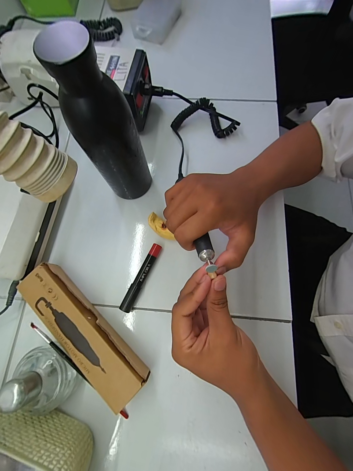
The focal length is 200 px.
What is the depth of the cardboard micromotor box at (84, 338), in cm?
27.5
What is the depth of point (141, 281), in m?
0.294
